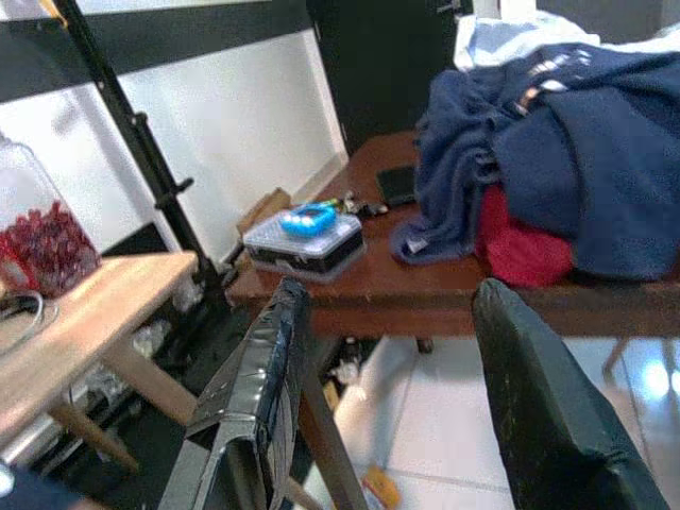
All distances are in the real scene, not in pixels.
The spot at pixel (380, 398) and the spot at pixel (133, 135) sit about 1117 millimeters from each other.
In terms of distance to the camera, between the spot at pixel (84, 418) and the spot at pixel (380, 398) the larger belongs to the spot at pixel (380, 398).
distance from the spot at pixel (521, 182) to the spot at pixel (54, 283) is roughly 635 millimeters
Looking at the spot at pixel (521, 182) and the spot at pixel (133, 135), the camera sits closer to the spot at pixel (521, 182).
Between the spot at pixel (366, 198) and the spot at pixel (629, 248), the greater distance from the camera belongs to the spot at pixel (366, 198).
